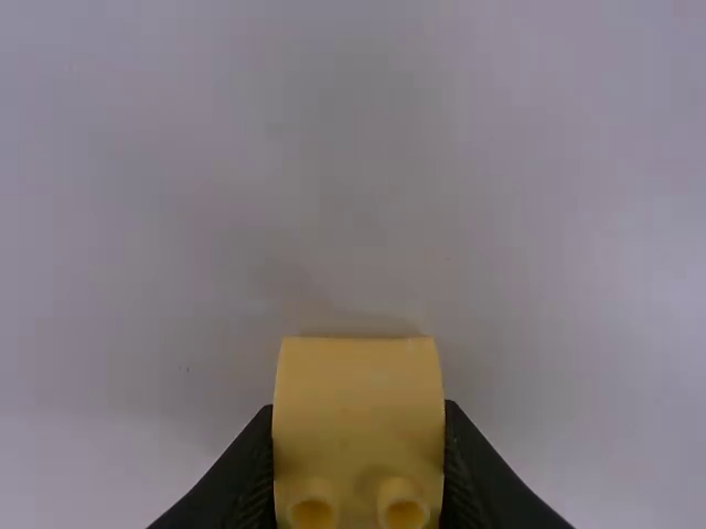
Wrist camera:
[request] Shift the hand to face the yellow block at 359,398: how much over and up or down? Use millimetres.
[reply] Right by 0 mm, then up by 18 mm.
